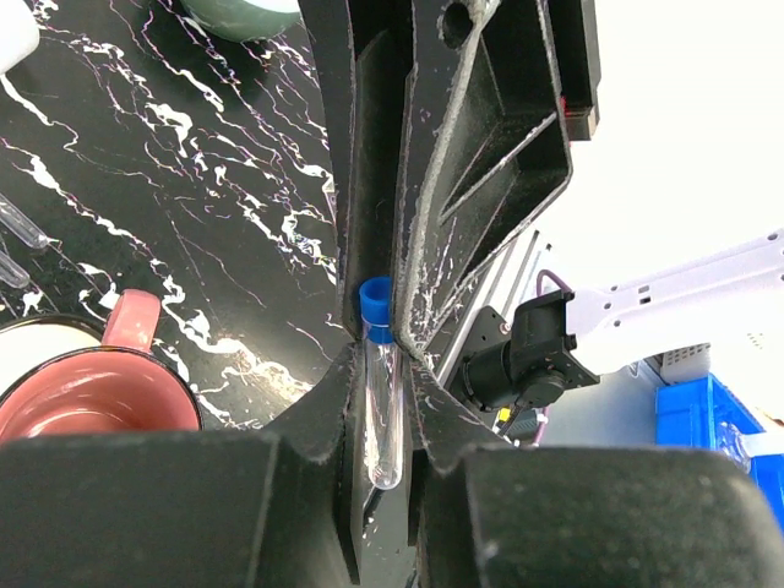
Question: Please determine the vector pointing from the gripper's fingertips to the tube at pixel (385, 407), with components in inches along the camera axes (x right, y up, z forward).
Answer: [0.0, -0.5, -0.5]

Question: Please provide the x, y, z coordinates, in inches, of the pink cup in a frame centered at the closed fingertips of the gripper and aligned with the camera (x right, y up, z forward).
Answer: [-5.5, -1.0, 3.4]

